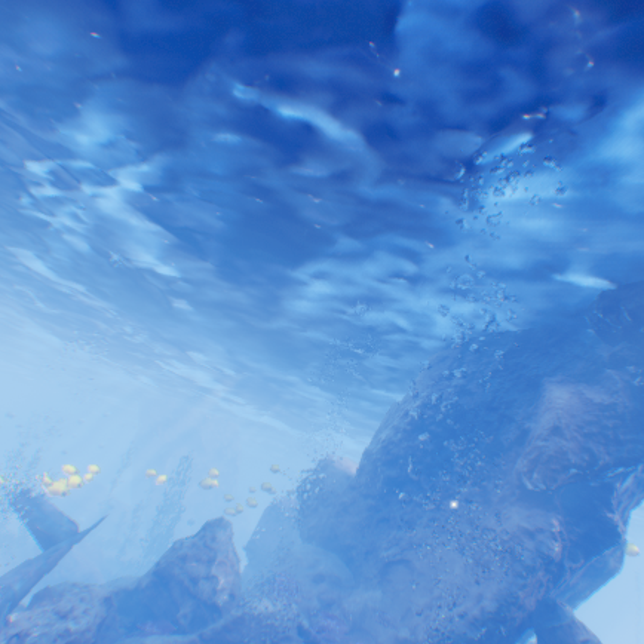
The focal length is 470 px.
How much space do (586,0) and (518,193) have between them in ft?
11.7

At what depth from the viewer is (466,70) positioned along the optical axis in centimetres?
720

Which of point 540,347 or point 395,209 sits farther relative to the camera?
point 540,347

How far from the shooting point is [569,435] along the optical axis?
11.2m

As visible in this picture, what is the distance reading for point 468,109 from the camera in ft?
25.5

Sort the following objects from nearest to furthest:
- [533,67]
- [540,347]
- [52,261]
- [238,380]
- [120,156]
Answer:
[533,67], [120,156], [540,347], [52,261], [238,380]

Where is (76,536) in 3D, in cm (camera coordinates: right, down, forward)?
(-814, 727, 1649)

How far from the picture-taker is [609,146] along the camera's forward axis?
294 inches

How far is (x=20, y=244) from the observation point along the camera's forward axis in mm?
19932

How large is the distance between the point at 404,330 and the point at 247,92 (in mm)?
9697

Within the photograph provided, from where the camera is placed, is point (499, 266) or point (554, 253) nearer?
point (554, 253)

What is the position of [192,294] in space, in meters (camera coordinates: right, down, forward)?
(-4.98, -1.00, 19.54)

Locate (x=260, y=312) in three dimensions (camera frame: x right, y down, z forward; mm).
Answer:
(-2303, -310, 19151)

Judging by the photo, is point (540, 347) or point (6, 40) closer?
point (6, 40)

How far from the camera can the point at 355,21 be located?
23.5ft

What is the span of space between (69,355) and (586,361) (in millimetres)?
39818

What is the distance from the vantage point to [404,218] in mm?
10897

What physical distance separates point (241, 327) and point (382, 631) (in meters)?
13.2

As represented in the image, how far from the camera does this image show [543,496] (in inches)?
486

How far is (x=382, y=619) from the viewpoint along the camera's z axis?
13280mm

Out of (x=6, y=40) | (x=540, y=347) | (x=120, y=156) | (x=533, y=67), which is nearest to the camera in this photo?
(x=533, y=67)

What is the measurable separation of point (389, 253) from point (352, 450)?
39.6 meters

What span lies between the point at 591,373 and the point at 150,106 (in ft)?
40.2
